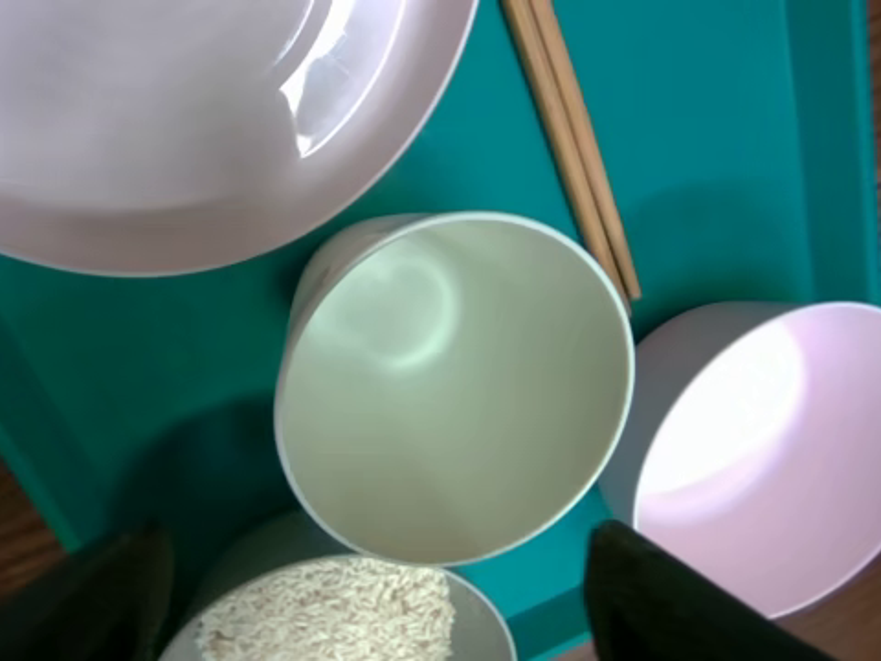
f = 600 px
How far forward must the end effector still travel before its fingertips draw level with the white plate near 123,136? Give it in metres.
Looks like 0.107 metres.
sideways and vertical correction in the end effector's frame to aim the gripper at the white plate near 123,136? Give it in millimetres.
It's 73 millimetres left and 48 millimetres up in the gripper's frame.
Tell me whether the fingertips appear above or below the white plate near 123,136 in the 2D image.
In the 2D image, the fingertips are below the white plate near 123,136.
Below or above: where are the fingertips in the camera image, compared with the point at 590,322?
In the camera image, the fingertips are below the point at 590,322.
